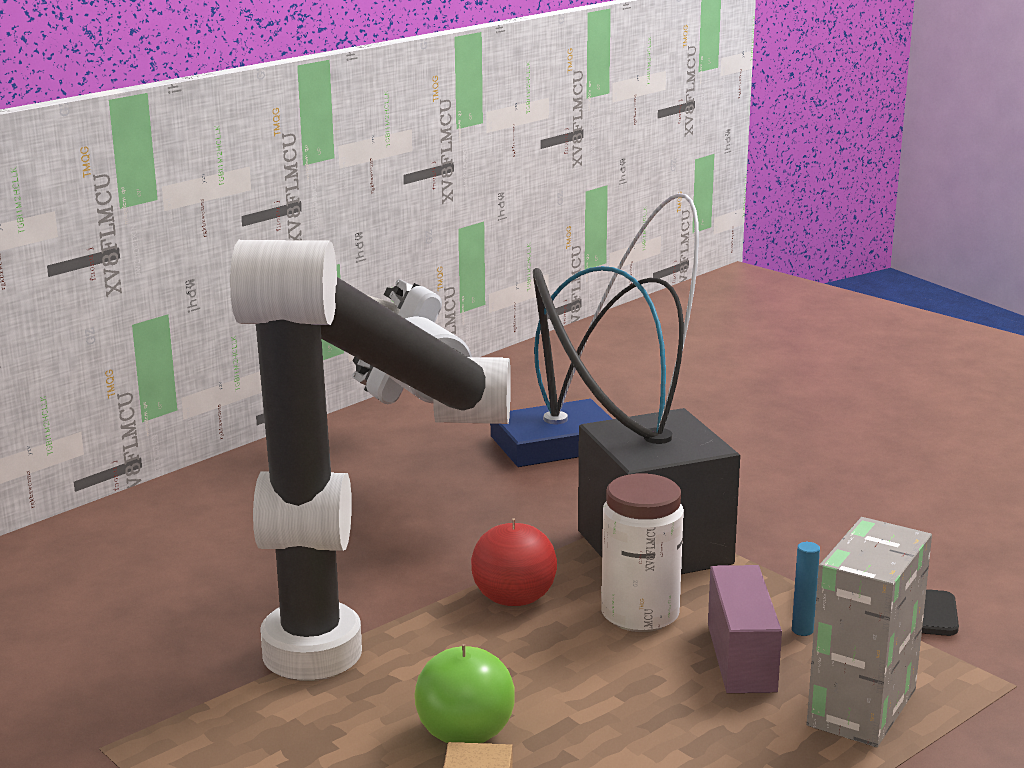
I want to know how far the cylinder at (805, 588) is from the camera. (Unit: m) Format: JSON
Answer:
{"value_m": 1.39}
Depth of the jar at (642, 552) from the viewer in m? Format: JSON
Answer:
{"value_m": 1.38}
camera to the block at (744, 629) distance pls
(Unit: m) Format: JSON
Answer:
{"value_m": 1.30}
